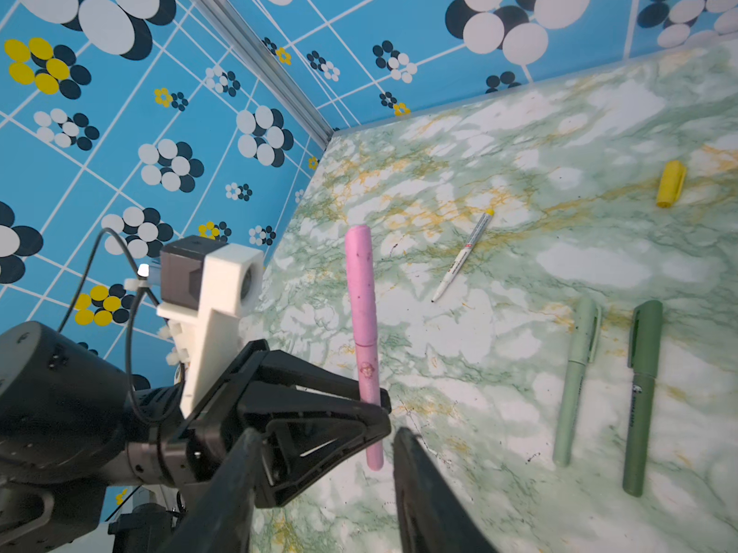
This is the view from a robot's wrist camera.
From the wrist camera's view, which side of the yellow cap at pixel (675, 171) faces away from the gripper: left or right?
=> right
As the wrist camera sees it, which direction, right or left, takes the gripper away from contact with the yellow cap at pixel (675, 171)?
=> left
